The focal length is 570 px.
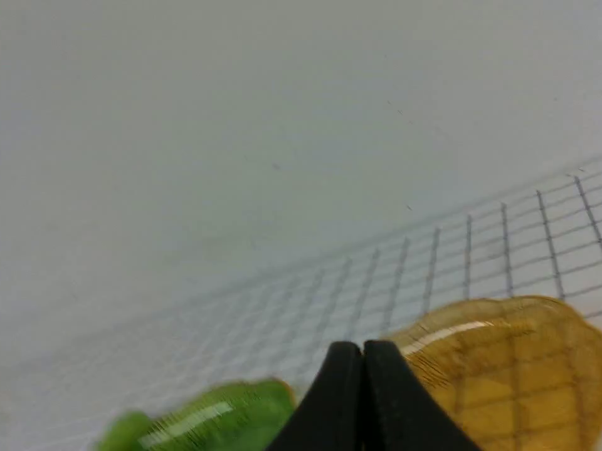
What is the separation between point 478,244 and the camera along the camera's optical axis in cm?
70.1

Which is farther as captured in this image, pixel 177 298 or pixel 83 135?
pixel 177 298

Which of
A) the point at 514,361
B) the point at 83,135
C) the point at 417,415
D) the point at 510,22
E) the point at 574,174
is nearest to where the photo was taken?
the point at 417,415

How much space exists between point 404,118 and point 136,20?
0.343 m

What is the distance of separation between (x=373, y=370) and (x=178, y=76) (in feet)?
2.239

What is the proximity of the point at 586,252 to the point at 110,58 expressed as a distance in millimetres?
591

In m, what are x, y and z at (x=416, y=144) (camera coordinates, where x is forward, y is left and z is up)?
(0.745, -0.152, 0.108)

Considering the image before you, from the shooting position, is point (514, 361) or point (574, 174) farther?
point (574, 174)

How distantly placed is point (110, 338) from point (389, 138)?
1.782 ft

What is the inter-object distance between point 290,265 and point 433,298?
0.265 metres

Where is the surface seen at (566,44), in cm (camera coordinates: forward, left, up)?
(65.6, -31.3, 21.4)

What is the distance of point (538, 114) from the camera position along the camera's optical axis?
0.701 meters

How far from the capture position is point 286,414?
564 millimetres

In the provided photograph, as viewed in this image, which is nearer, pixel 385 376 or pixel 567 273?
pixel 385 376

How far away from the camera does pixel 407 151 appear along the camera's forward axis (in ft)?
2.465

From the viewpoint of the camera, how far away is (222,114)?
748mm

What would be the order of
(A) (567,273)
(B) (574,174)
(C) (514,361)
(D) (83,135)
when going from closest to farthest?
(C) (514,361), (A) (567,273), (B) (574,174), (D) (83,135)

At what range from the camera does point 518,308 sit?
0.484m

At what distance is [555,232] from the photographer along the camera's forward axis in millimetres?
627

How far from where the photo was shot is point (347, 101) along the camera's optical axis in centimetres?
72.8

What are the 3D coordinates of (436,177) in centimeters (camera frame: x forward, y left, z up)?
(76.5, -18.5, 6.6)

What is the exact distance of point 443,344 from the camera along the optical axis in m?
0.499

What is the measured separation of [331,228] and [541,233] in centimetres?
29.3
